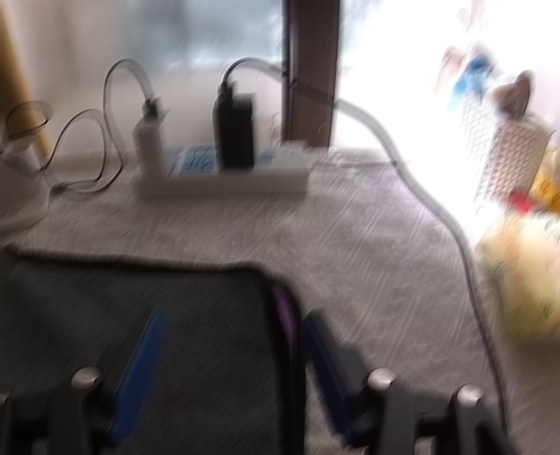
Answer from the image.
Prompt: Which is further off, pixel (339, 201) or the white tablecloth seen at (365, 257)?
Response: pixel (339, 201)

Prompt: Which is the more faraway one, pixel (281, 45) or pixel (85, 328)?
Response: pixel (281, 45)

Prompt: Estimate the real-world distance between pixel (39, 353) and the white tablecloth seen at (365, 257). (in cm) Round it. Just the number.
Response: 27

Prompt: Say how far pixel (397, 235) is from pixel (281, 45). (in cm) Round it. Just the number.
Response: 34

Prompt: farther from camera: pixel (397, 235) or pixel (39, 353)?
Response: pixel (397, 235)

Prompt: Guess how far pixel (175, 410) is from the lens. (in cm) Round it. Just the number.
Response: 15

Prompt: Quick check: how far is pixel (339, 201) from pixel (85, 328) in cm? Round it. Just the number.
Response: 26

